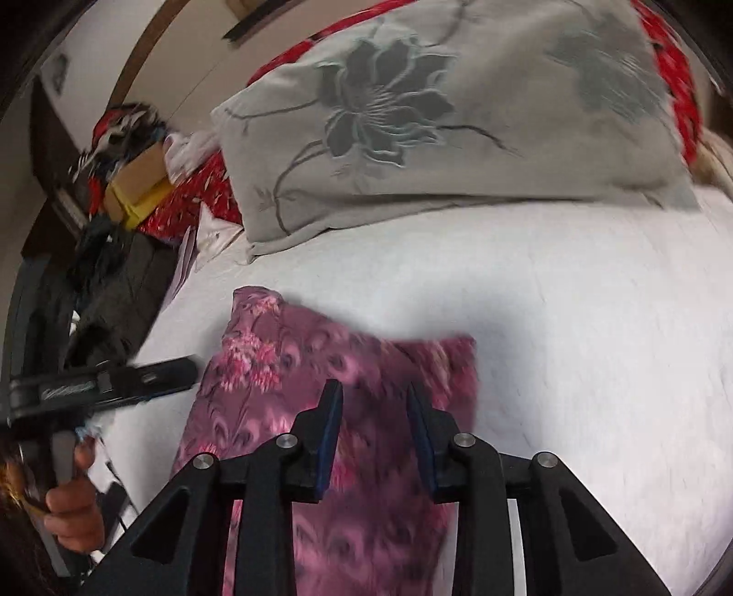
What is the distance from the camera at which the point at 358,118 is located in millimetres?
252

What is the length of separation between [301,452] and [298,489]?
1.3 cm

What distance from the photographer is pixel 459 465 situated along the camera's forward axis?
0.070 m

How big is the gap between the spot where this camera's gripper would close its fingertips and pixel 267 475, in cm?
7.3

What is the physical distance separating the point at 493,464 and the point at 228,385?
19.1 centimetres

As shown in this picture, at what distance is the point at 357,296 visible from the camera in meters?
0.259

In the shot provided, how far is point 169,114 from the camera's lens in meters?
0.621

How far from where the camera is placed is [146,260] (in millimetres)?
535

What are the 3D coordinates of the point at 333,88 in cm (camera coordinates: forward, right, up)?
(24.0, -4.1, 24.9)

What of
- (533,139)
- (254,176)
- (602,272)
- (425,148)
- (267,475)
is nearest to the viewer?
(267,475)

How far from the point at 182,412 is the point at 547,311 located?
39.5cm

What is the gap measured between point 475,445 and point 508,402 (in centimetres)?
9.4

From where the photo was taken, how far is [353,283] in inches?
10.67

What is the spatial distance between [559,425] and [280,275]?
1.094 ft

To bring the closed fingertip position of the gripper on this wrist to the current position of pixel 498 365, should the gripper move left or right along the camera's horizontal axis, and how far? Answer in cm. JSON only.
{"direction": "right", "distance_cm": 8.1}

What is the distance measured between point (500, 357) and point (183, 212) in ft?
2.812

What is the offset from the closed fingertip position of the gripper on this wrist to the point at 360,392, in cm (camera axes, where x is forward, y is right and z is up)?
(2.8, -0.7, -0.9)

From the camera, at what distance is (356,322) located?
9.50 inches

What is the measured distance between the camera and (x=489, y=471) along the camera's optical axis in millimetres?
62

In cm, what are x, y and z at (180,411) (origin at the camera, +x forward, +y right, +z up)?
(28.3, -23.9, -12.4)

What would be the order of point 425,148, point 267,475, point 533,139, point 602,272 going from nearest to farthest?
point 267,475 → point 602,272 → point 533,139 → point 425,148

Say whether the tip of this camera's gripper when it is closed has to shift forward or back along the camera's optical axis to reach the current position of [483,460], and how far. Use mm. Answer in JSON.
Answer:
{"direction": "back", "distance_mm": 63}

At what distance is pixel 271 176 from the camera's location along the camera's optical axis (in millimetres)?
325

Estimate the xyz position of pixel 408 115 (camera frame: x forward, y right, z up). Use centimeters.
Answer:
(23.1, 3.8, 19.7)

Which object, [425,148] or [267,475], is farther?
[425,148]

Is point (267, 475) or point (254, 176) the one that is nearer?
point (267, 475)

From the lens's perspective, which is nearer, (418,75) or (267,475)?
(267,475)
